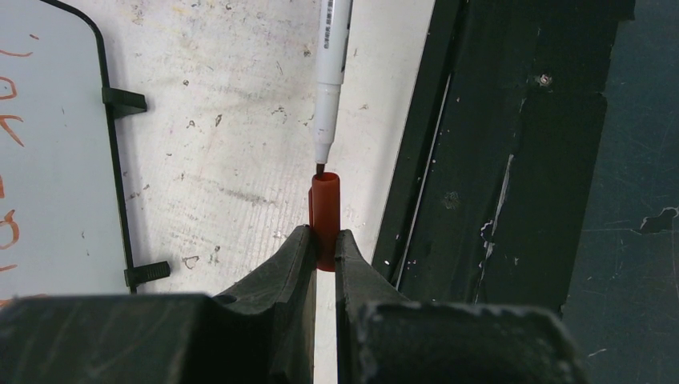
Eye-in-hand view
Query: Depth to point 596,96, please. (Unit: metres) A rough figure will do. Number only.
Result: 0.29
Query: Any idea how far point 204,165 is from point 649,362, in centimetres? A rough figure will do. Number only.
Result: 40
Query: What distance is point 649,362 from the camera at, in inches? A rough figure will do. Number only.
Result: 11
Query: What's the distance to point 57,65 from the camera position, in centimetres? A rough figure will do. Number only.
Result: 25
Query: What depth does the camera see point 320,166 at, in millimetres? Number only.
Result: 137
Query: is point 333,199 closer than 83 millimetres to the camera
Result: no
